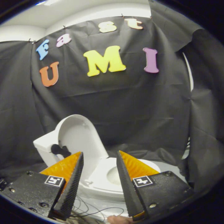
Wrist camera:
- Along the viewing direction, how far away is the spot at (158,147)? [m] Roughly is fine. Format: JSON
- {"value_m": 1.10}
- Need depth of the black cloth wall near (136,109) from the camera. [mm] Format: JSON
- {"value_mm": 1036}
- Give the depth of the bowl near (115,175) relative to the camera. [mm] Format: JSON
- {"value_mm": 512}
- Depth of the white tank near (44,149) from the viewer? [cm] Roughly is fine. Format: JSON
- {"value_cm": 32}
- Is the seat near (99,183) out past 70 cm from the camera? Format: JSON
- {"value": false}
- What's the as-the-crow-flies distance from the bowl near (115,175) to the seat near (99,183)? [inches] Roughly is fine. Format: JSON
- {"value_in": 5}
